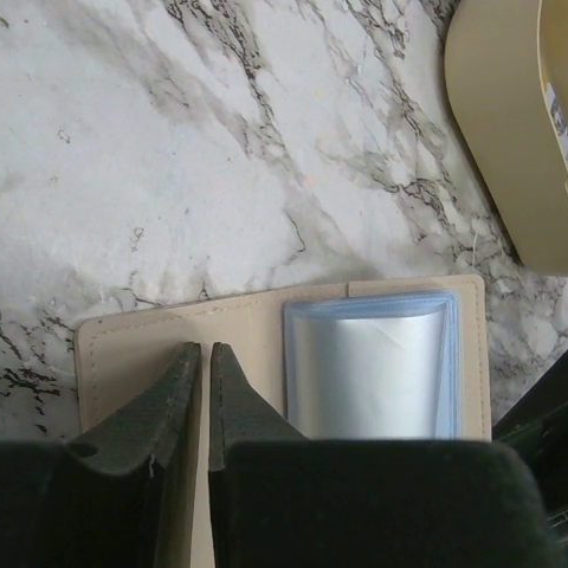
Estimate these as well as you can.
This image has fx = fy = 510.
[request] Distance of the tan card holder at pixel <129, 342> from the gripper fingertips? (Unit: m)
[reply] 0.022 meters.
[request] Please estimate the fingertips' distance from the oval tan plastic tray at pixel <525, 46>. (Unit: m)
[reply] 0.181 meters.
